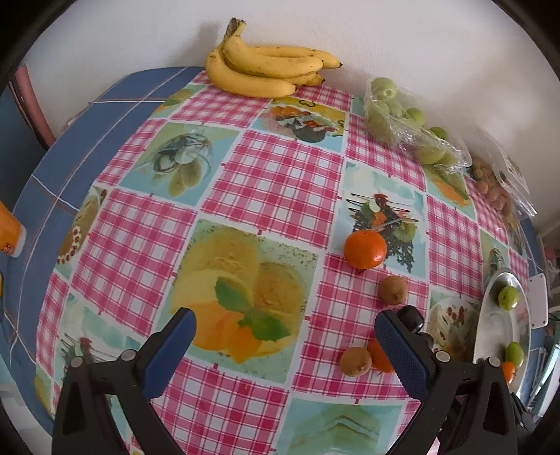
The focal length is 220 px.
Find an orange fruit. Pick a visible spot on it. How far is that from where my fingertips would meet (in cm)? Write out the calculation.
Where the fingertips would meet: at (283, 302), depth ~ 13.1 cm
Orange fruit: at (364, 247), depth ~ 16.4 cm
Forward = object depth - fingertip depth = 16.4 - 13.1 = 3.3 cm
Right of the fingertips ~ 6.5 cm
Down from the fingertips ~ -3.4 cm
Distance = sqrt(forward**2 + right**2 + down**2) = sqrt(3.3**2 + 6.5**2 + (-3.4)**2) = 8.0 cm
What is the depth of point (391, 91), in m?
0.233
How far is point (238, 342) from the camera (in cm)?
15.4
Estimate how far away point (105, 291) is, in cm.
14.8
